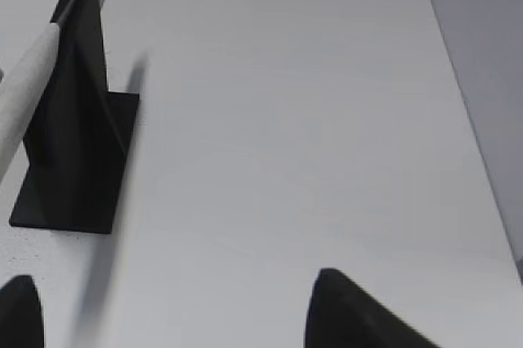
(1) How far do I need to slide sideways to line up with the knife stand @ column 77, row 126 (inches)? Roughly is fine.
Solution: 3 in to the left.
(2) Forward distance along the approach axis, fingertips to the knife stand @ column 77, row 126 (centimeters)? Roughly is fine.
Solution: Estimated 29 cm.
